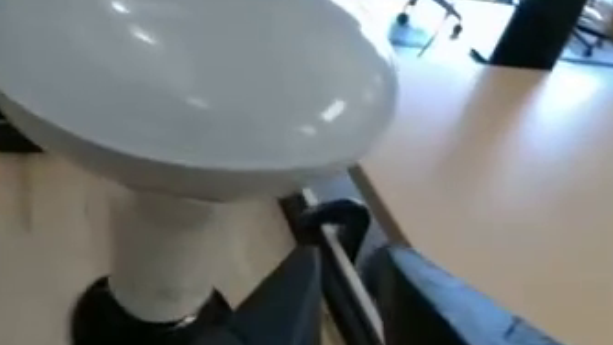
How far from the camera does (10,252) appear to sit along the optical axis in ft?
1.504

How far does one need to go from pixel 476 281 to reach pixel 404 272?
54.2cm

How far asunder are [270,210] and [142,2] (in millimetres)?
439

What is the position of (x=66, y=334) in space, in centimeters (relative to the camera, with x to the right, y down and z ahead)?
(-17.0, 11.5, 41.7)

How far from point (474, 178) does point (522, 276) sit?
167 mm

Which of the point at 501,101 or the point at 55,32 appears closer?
the point at 55,32

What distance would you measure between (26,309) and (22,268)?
0.128ft

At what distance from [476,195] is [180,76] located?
0.639m

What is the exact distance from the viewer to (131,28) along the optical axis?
0.472ft

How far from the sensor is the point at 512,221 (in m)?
0.706

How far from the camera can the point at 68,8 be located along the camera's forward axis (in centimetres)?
14.5

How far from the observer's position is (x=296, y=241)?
0.556 metres

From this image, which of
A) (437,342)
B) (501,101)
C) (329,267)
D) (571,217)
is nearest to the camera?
(437,342)

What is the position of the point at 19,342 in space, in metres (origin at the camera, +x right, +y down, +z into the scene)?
(-0.197, 0.116, 0.402)

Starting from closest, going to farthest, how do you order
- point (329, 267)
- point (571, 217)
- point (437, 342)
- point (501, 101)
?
point (437, 342) → point (329, 267) → point (571, 217) → point (501, 101)

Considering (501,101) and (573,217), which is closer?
(573,217)

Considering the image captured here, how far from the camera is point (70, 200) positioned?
51.8 cm

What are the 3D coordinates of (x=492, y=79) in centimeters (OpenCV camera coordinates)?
(33.2, -16.5, 106.3)

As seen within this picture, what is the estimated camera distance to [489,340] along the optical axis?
69 millimetres

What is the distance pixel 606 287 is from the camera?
64.9cm

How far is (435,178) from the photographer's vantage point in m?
0.739

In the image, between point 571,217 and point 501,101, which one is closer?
point 571,217

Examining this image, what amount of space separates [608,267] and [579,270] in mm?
48
